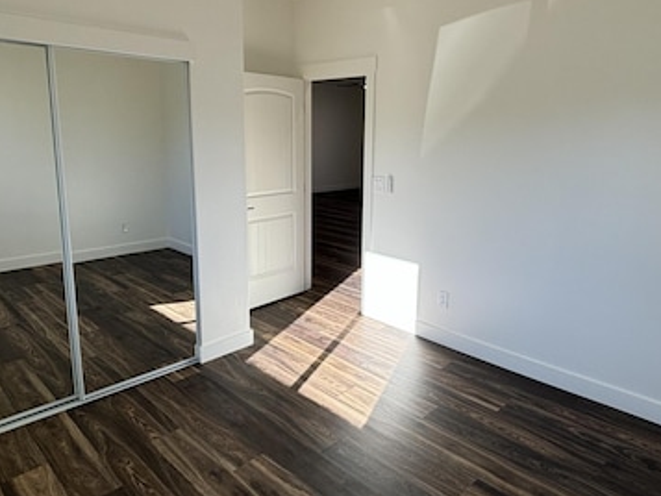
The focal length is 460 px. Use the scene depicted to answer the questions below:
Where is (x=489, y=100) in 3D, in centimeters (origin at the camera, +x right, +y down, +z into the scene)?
(104, -97, 288)

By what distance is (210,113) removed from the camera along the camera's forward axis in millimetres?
2948

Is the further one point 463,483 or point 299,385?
point 299,385

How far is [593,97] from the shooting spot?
2450mm

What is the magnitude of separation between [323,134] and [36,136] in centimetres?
746

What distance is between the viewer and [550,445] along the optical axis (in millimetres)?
2416

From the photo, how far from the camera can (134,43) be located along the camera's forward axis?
253 cm

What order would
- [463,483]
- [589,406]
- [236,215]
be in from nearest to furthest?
[463,483] → [589,406] → [236,215]

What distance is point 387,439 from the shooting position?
96.9 inches

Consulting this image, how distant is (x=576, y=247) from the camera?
268 cm

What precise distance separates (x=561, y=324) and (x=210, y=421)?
217 centimetres

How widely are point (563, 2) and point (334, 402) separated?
2666 millimetres

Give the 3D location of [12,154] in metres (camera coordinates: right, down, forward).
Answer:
(-1.64, -0.50, 2.43)

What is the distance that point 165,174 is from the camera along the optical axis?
2900mm

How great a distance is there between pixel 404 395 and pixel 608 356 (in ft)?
4.01

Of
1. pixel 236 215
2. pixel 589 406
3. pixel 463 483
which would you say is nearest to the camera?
pixel 463 483

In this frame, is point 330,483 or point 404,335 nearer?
point 330,483

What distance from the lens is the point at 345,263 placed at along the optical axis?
548 cm

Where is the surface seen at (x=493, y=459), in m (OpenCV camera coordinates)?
(0.81, 1.04, 2.31)

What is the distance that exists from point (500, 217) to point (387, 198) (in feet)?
3.13

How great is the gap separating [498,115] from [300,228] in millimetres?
2153

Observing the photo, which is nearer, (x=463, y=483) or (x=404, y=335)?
(x=463, y=483)

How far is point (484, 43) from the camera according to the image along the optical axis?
283 centimetres
